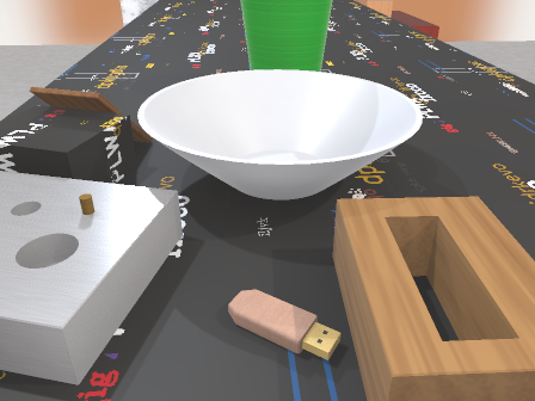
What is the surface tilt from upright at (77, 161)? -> 0°
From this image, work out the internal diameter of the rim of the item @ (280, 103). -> 17.9 cm
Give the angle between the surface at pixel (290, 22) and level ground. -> 83°
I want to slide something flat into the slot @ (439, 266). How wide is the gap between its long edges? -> 2.6 cm
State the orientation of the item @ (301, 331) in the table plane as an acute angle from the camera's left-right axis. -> 32°
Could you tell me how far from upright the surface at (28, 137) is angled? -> 90°
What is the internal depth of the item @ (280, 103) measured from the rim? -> 5.1 cm
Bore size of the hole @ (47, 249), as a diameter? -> 2.5 cm
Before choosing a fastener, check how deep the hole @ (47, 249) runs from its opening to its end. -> 1.3 cm
